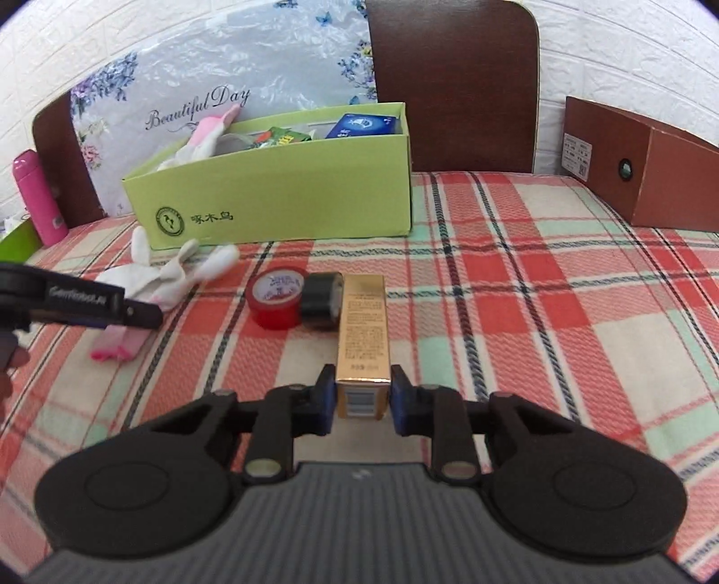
The depth of the green packet near <283, 135> is 28.4 cm.
Looking through the camera, the black tape near <320, 301> is about 19.1 cm away.
The estimated depth of the brown box near <629, 171> from the camera is 24.7 cm.
Seen from the camera, the spot at <453, 14> lies at a depth of 28.2 cm.
The distance from the camera to the spot at <566, 410> is 14.6 cm.
The distance from the camera to the red tape near <277, 303> is 20.6 cm.
The spot at <256, 26> lies at roughly 29.7 cm from the camera.
From the lens, the blue pack near <362, 125> is about 29.6 cm away.
